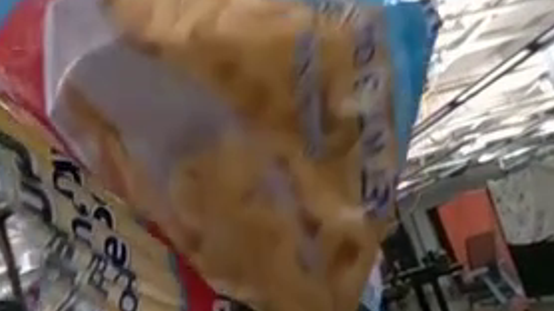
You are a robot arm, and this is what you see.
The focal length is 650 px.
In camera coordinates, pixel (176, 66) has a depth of 9.0 cm.
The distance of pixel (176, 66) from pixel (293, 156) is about 2.0 cm.
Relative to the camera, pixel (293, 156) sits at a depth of 9.0 cm.
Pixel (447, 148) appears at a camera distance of 578.1 cm.
